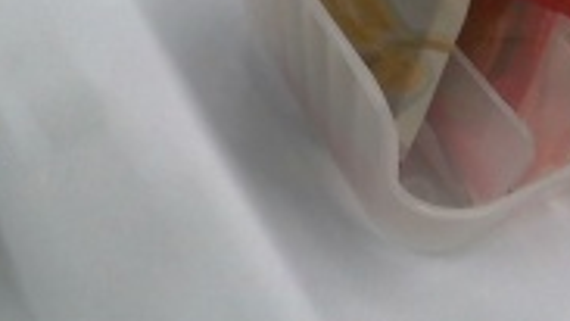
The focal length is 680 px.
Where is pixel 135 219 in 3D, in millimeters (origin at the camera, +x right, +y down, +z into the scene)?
(-53, 21, 240)

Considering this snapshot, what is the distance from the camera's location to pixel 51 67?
27.0 cm

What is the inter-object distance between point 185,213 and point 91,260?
36 millimetres

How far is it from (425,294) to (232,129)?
9.0 cm

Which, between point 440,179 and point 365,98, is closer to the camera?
point 365,98

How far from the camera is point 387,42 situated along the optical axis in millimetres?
183

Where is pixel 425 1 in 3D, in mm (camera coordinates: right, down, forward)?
(33, -38, 163)

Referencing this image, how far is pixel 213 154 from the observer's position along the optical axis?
252 millimetres

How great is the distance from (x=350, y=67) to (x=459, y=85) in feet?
0.17

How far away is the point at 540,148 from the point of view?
0.656 feet

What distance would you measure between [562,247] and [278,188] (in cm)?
9.6

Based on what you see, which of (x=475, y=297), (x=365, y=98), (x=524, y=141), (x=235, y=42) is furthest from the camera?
(x=235, y=42)

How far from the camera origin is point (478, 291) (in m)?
0.23

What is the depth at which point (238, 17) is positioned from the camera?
28.1 centimetres

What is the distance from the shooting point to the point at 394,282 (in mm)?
230

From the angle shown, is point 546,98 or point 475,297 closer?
point 546,98

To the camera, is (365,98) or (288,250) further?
(288,250)

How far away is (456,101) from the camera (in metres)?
0.21

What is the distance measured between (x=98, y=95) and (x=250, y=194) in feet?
0.25

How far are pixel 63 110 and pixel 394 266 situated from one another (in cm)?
13.7

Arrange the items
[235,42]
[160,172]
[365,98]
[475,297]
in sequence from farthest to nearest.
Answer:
1. [235,42]
2. [160,172]
3. [475,297]
4. [365,98]

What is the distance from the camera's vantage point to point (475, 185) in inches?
8.98

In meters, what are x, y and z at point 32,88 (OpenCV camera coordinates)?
(-0.102, -0.029, 0.265)
